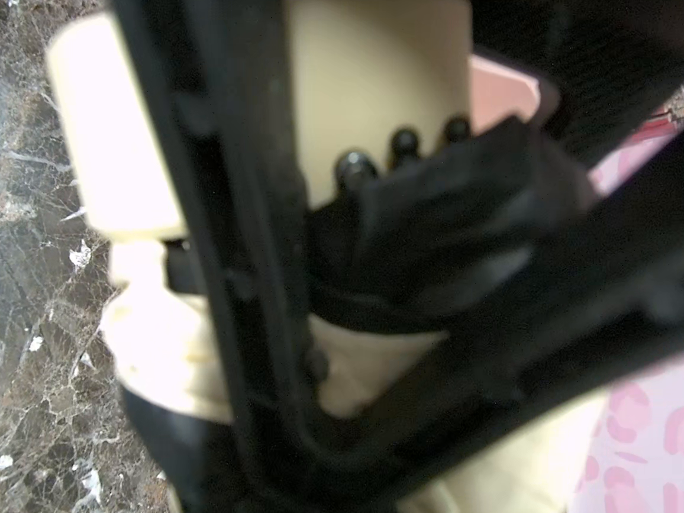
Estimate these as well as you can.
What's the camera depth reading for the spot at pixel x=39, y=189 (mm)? approx. 251 mm
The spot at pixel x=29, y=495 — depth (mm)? approx. 235 mm
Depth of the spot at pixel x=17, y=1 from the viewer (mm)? approx. 253 mm
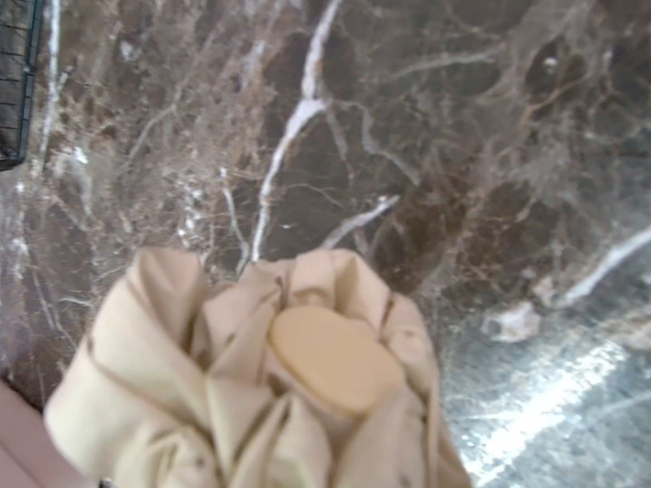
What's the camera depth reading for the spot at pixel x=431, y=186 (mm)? approx. 141 mm
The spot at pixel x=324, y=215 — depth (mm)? approx. 157 mm
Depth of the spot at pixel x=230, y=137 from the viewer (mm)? approx. 167 mm
